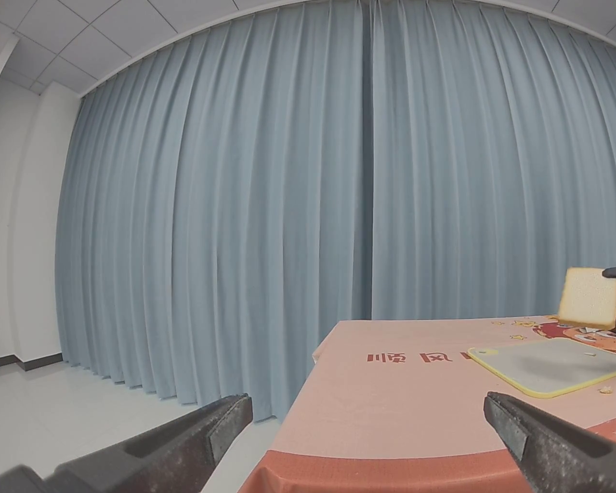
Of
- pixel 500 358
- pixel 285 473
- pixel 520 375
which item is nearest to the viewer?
pixel 285 473

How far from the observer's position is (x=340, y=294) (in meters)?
1.194

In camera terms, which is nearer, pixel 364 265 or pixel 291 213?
pixel 364 265

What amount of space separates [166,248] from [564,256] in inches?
91.65

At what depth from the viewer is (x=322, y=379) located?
0.312 meters

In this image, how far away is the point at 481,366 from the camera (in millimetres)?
291

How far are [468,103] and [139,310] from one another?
242.3 centimetres

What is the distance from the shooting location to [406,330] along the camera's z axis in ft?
1.799

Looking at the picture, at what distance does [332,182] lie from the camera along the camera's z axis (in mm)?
1270

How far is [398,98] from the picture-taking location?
1.250 m

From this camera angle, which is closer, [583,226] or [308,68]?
[583,226]

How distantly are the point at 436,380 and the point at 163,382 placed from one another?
72.82 inches

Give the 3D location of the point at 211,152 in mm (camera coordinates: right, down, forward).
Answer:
(-608, -587, 1521)

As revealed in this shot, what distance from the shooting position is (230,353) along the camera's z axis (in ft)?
4.503

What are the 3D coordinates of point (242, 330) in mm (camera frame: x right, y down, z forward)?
(-369, 452, 1341)

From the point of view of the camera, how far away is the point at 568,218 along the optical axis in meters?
0.911

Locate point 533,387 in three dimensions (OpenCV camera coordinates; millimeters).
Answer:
(266, 167, 193)

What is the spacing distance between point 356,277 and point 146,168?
164.8 centimetres

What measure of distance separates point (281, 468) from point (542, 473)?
0.179 m

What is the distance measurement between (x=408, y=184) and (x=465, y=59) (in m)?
0.968

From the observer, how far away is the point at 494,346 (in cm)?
36.6

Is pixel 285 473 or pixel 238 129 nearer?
pixel 285 473

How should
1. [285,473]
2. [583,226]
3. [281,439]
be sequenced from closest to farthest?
[285,473] → [281,439] → [583,226]
